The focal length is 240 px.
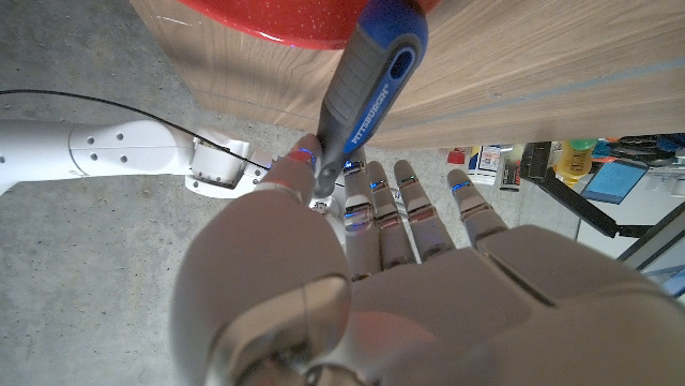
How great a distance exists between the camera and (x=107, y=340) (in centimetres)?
75.0

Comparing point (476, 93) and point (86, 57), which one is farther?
point (86, 57)

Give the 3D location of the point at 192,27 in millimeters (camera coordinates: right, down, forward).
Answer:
(-178, -191, 279)

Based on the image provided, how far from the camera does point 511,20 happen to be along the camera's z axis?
0.627 ft

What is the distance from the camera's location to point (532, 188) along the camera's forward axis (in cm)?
147.3

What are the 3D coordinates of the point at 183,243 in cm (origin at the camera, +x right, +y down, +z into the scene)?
(-53.3, 11.9, 78.9)

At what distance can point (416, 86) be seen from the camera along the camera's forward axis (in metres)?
0.341

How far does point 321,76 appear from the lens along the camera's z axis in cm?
35.9

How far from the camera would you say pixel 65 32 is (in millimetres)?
610

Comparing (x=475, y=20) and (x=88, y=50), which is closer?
(x=475, y=20)

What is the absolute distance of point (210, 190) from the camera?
330mm

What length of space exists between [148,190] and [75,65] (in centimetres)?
33.1

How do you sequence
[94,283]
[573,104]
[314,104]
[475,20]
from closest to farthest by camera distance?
[475,20]
[573,104]
[314,104]
[94,283]

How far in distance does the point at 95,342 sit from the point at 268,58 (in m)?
0.975

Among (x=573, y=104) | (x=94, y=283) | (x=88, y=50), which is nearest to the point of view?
(x=573, y=104)

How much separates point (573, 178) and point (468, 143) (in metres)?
0.557

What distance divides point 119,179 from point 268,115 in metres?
0.473

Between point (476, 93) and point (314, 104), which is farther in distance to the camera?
point (314, 104)

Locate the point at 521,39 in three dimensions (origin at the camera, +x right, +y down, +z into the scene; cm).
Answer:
(15.8, -13.5, 21.1)

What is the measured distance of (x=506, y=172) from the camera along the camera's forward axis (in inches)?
42.66

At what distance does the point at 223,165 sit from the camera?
1.072 ft

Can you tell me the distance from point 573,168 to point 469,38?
37.25 inches

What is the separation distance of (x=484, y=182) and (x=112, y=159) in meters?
1.078
